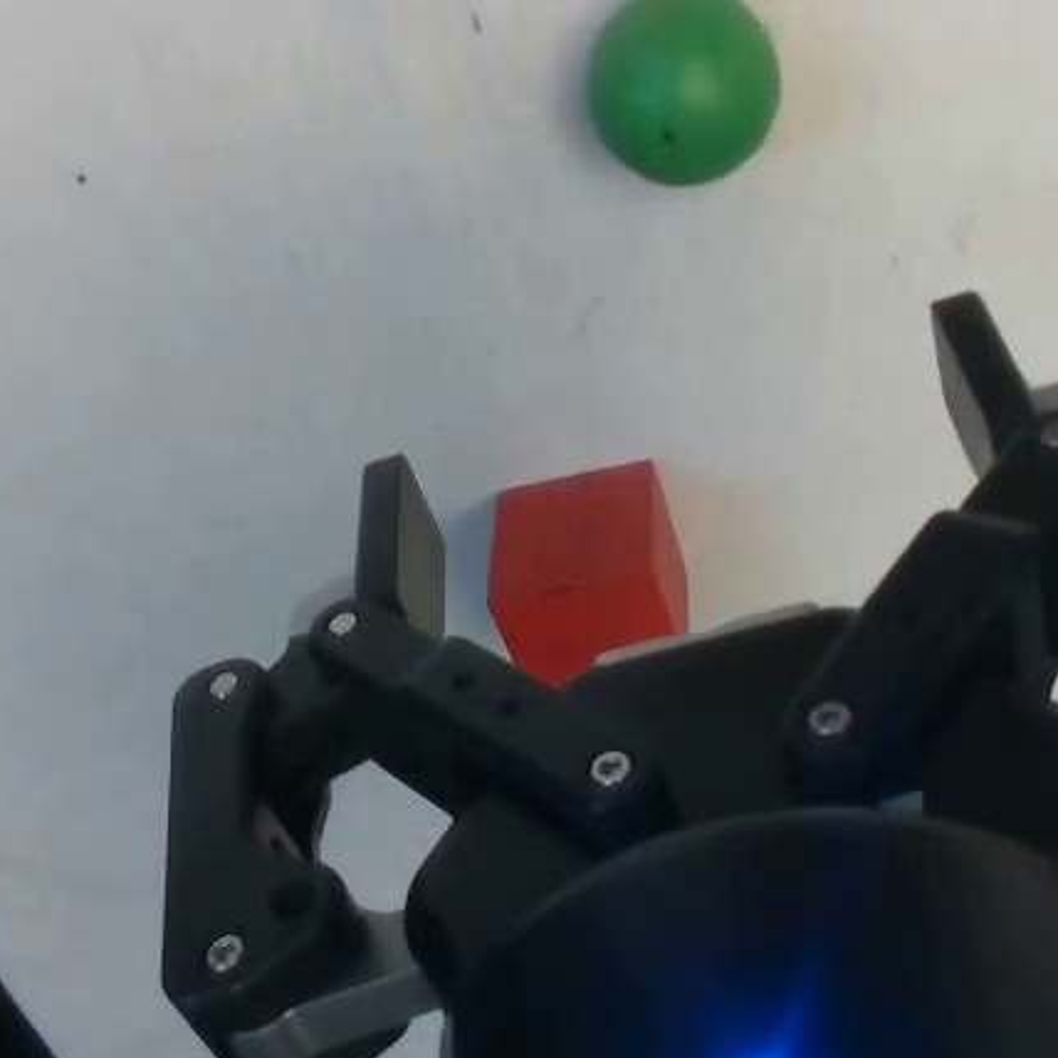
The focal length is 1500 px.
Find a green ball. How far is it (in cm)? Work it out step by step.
Location: (681, 87)
Edge pixels: (587, 93), (779, 93)
Apparent span = 779 − 587 = 192 px
Actual span ≈ 4.3 cm
Depth = focal length × actual span / apparent span = 1500 × 4.3 / 192 = 33.6 cm
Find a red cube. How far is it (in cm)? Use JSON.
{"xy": [587, 569], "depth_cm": 41.7}
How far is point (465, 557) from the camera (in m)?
0.476
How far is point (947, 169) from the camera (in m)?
0.379
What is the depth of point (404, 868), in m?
0.587
